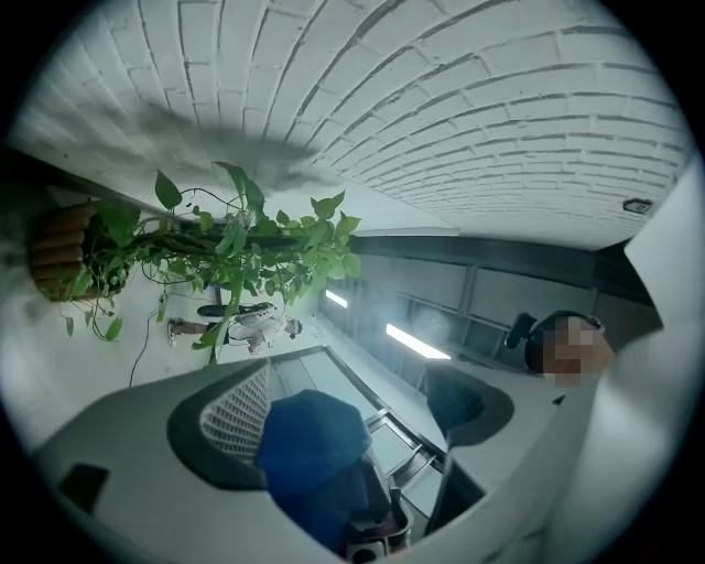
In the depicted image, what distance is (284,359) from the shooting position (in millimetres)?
3486

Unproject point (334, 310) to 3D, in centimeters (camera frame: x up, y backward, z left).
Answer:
(-95.0, -528.5, 53.9)

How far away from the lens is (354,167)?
60.4 centimetres

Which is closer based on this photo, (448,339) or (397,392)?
(448,339)

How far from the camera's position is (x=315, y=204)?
0.74 metres

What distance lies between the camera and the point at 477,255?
1872 millimetres

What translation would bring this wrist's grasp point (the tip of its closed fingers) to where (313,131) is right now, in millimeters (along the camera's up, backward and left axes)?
(485, -270, 117)

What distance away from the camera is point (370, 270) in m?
3.25

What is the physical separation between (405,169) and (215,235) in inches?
34.43

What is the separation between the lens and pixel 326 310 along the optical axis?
5.81 metres

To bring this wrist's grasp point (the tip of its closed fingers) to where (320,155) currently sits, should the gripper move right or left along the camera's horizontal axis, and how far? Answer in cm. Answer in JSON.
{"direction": "left", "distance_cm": 12.2}

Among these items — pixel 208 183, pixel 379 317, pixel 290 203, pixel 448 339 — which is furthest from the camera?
pixel 379 317

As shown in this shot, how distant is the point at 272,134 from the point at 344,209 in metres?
0.96

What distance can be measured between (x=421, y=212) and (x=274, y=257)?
1.05 meters

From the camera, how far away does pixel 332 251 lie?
3.529 feet

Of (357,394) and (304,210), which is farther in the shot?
(357,394)

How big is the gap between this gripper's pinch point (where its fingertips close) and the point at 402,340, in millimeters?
2796

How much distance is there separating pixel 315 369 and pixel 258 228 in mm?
3396

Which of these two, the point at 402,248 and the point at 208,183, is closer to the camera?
the point at 208,183

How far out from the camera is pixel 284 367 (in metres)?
3.27

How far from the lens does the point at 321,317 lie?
5.60 metres

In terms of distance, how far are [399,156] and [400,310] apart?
9.570 feet

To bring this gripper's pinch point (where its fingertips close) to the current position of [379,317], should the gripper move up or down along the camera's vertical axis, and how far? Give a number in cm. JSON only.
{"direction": "down", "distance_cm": 77.0}

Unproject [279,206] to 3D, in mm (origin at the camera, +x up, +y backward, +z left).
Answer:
(626, -1270, 604)

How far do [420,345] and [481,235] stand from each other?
5.675ft

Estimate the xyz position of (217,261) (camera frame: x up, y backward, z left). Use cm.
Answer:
(9.1, -66.5, 63.4)

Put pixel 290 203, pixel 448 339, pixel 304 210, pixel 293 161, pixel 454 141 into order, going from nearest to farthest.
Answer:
1. pixel 454 141
2. pixel 293 161
3. pixel 290 203
4. pixel 304 210
5. pixel 448 339
